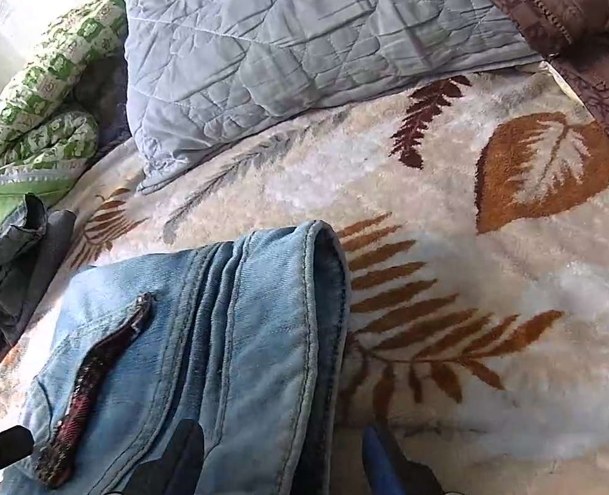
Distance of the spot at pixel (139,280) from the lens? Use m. 0.203
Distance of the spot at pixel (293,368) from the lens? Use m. 0.135
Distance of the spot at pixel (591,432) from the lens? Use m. 0.113
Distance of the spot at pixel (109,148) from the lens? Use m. 0.576
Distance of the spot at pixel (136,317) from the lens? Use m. 0.182
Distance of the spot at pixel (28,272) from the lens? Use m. 0.395
